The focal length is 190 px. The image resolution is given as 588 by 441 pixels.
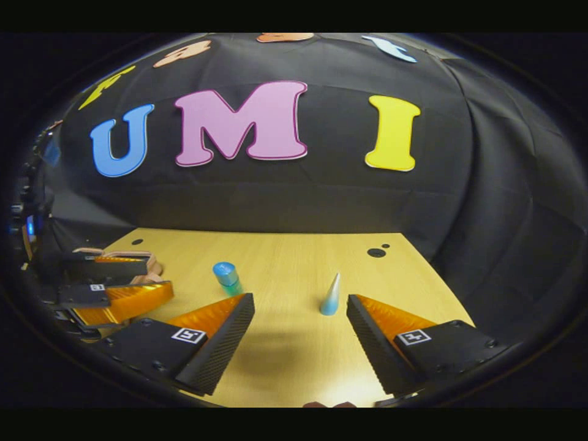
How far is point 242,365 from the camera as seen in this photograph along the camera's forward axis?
0.185 meters

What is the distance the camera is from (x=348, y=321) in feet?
0.924

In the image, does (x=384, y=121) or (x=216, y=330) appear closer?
(x=216, y=330)

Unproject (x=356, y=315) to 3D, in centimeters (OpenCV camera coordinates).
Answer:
(4.5, 7.7, 11.1)

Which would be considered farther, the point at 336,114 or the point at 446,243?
the point at 446,243

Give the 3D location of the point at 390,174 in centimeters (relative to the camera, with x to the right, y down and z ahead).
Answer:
(28.2, -16.2, 47.7)

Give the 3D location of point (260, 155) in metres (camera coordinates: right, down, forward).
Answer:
(-0.090, -0.195, 0.456)

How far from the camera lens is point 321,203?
1.799 ft

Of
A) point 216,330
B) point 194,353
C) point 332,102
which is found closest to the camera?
point 194,353

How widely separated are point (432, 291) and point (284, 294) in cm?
36.8

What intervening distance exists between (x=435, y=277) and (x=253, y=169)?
60.9cm

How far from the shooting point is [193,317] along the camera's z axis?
0.292ft

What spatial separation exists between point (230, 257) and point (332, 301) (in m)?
0.328

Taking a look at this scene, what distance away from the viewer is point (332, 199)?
0.540 meters

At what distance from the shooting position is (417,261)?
44.8 cm

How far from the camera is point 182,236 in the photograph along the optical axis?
61.1 cm

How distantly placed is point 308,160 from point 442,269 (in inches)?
27.44

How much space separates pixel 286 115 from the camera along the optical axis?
38.8 centimetres

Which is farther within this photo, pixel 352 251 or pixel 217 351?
pixel 352 251

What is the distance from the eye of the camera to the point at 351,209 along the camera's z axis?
0.558 meters

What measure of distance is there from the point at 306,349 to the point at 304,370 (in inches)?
1.86

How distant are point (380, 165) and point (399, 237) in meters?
0.311

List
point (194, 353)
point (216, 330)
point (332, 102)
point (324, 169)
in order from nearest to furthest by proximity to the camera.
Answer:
point (194, 353) < point (216, 330) < point (332, 102) < point (324, 169)
